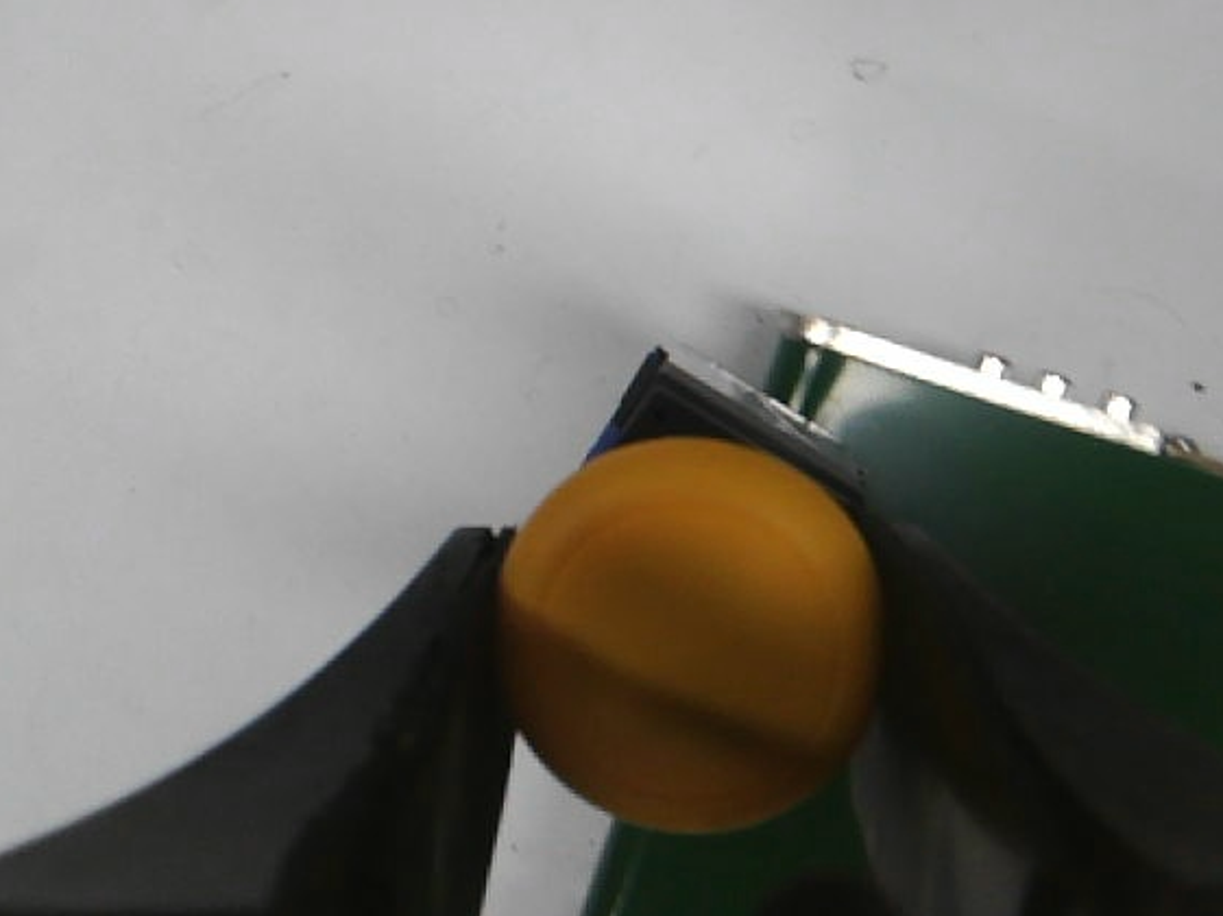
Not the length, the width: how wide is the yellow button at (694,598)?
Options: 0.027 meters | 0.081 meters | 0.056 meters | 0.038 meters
0.038 meters
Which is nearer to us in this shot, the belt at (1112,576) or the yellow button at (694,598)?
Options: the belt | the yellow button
the yellow button
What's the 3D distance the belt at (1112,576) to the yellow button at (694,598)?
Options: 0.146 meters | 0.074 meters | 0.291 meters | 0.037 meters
0.146 meters
